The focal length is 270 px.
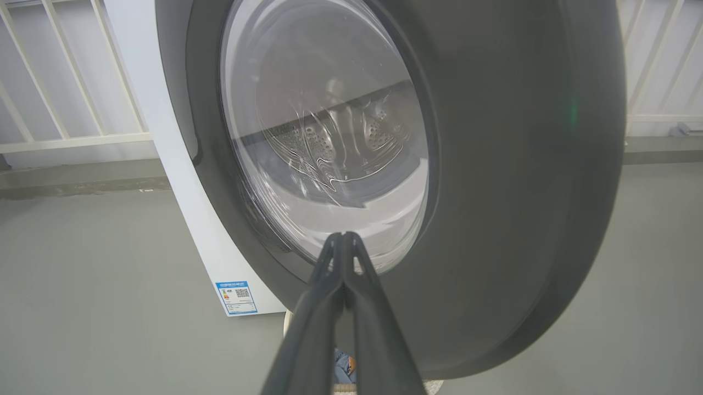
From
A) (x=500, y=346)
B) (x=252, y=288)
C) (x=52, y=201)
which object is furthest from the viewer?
(x=52, y=201)

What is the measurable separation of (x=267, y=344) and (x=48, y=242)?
2.956 ft

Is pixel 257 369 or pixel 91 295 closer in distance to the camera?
pixel 257 369

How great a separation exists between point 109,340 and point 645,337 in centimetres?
117.5

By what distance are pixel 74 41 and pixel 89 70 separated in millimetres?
99

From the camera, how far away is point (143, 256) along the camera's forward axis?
82.6cm

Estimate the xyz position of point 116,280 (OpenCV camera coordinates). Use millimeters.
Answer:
(-652, 254, 746)

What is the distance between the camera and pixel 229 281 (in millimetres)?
566

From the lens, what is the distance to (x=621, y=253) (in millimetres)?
763

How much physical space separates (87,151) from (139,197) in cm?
33.7

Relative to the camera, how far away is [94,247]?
846 millimetres

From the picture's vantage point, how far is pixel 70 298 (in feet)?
2.25

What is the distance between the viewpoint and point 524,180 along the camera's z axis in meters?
0.12

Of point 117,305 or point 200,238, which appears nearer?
point 200,238

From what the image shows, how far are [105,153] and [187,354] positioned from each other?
1065mm

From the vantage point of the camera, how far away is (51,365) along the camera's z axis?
53.4 centimetres

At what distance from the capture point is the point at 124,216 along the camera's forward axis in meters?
0.98

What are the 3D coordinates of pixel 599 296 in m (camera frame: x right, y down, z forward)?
(0.616, 0.261, 0.640)

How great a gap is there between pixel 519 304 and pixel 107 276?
1.01 metres

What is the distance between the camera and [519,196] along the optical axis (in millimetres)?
125

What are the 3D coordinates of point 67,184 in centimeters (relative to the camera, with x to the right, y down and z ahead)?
(-112.3, -2.6, 104.4)

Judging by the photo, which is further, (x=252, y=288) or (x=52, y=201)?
(x=52, y=201)

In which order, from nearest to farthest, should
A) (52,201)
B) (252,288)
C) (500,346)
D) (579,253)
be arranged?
(579,253), (500,346), (252,288), (52,201)
